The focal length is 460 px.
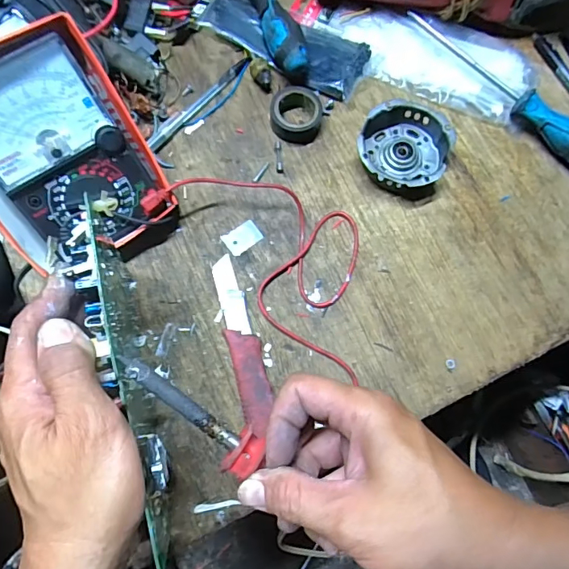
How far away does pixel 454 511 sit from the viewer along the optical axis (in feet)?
0.647

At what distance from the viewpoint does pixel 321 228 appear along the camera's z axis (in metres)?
0.420

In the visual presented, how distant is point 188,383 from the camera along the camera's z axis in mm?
382

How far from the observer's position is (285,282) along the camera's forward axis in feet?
1.337

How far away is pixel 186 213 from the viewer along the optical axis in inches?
16.63

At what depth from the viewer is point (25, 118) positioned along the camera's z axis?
0.333 metres

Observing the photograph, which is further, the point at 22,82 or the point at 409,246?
the point at 409,246

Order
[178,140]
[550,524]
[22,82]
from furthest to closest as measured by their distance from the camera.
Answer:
1. [178,140]
2. [22,82]
3. [550,524]

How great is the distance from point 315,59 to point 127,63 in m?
0.181

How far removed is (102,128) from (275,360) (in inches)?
9.07

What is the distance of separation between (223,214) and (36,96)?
17.0 cm

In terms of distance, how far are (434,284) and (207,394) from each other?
0.221m

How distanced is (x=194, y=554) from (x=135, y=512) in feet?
1.659

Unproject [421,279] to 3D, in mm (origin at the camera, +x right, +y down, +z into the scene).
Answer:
(123, -5, 410)

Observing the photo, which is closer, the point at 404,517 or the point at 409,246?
the point at 404,517

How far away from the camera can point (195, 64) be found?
1.502ft

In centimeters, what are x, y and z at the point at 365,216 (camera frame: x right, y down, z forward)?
(7.6, -6.4, 42.6)

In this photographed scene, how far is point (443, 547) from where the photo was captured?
19.5cm

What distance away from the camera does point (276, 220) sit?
1.386ft

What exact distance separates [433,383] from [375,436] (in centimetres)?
19.0

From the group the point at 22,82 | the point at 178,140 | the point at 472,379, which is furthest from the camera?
the point at 178,140

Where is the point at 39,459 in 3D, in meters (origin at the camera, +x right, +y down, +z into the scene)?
(-0.109, 0.078, 0.203)
